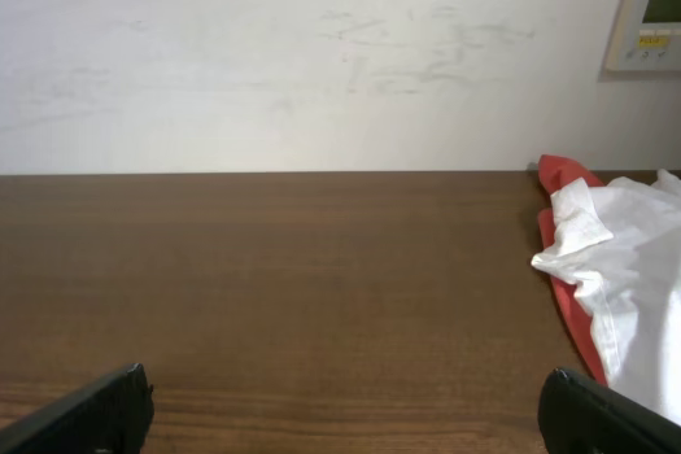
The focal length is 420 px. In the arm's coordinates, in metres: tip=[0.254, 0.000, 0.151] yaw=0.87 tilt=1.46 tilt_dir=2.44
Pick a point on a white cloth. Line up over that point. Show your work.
White cloth: pixel (655, 250)
Spot straight below the gripper: below the image
Offset right in the image ≈ 0.254 m
Offset up in the image ≈ 0.229 m
Image right, in the arm's axes = (cos(yaw), sin(yaw)) = (cos(0.87), sin(0.87)) = (0.645, 0.764)
Image up, in the arm's axes = (-sin(yaw), cos(yaw)) = (-0.764, 0.645)
Move = offset right * image right + offset up * image up = 0.254 * (0.645, 0.764) + 0.229 * (-0.764, 0.645) = (-0.011, 0.342) m
Target = tip + move = (0.254, 0.000) + (-0.011, 0.342) = (0.243, 0.342) m
Distance to move = sqrt((-0.011)^2 + 0.342^2) = 0.342 m
Lined up already (within 0.02 m)? 0.342 >= 0.02, so no
